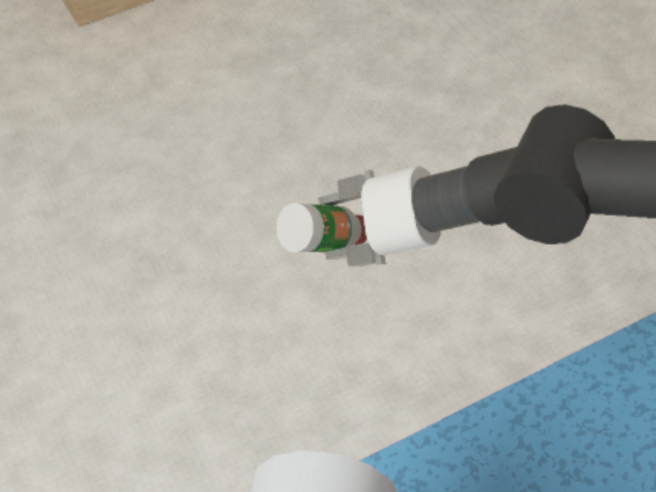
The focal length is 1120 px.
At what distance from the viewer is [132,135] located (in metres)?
2.31

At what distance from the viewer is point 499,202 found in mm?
907

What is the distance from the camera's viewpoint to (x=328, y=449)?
1770 mm

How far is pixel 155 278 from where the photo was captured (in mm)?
2047
